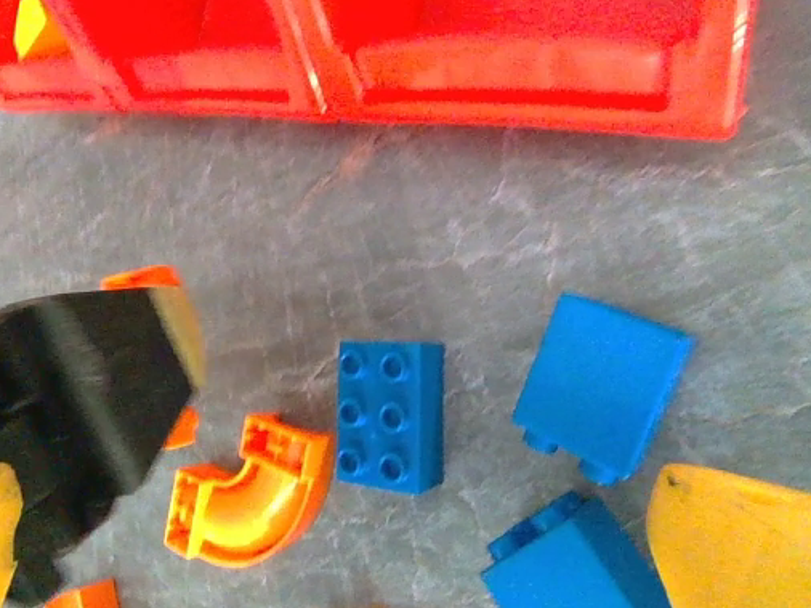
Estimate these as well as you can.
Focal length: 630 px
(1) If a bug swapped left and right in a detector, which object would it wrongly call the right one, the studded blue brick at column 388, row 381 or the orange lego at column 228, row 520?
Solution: the orange lego
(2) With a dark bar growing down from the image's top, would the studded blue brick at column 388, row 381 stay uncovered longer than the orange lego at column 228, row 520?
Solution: no
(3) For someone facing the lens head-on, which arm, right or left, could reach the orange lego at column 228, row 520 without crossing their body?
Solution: right
